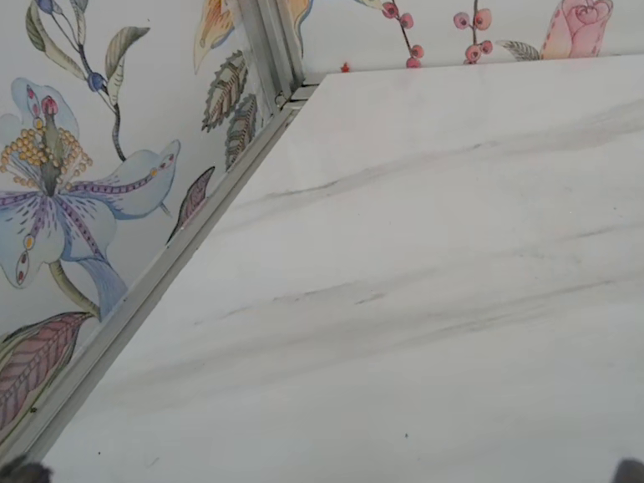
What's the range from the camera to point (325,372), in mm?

256

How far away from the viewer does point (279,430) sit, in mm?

239

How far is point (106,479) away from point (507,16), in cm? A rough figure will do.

43

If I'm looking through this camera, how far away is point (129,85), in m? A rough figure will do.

0.40

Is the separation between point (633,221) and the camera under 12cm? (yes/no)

no

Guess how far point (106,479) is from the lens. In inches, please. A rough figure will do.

10

